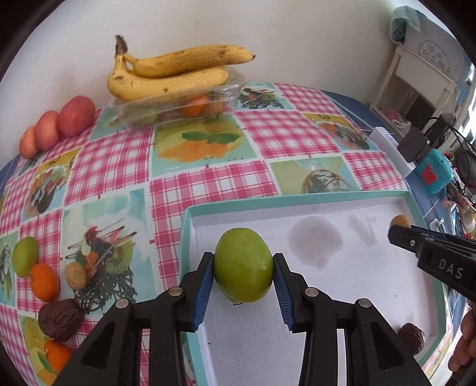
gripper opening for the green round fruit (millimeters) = 35
